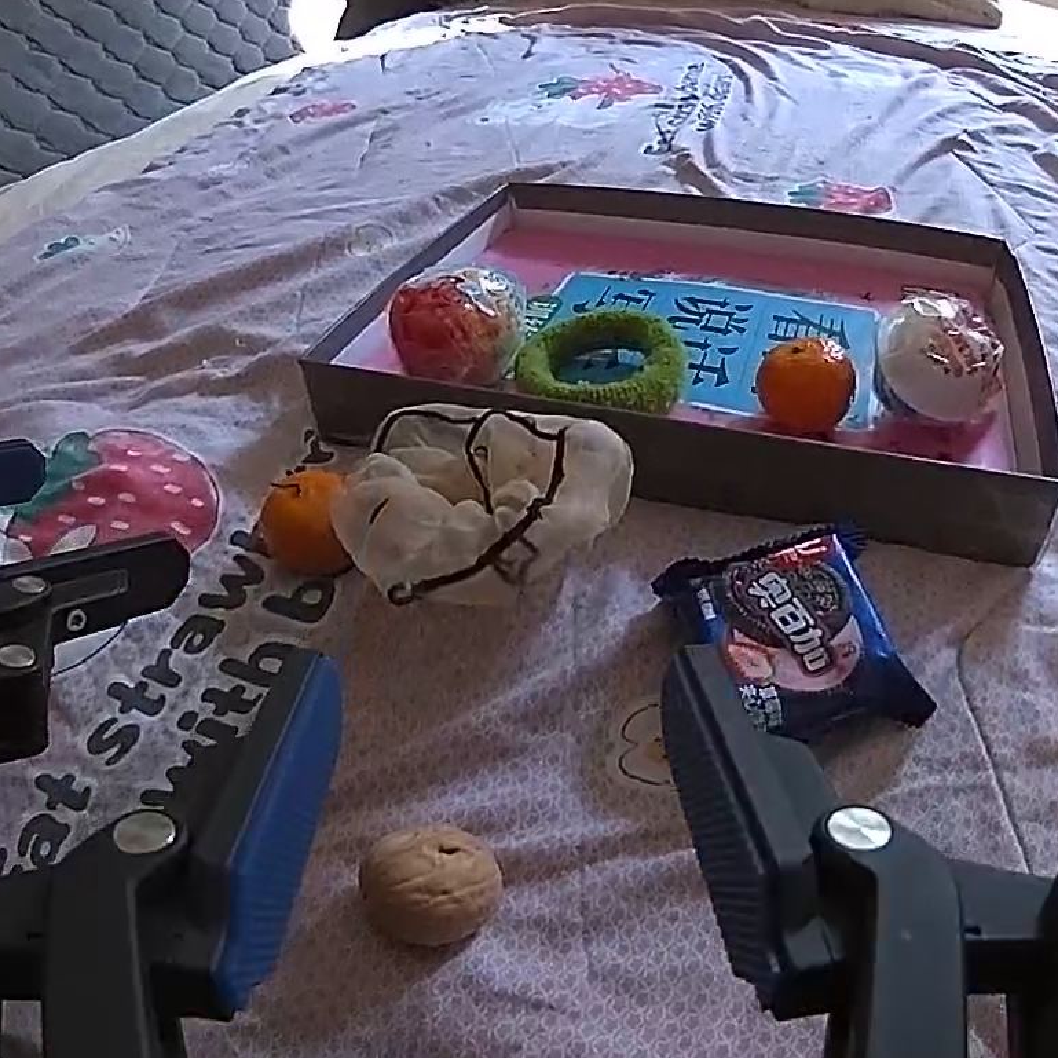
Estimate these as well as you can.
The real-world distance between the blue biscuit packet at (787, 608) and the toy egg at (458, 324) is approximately 0.173 m.
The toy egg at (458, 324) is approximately 0.056 m in width.
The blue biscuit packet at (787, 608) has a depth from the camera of 0.228 m.
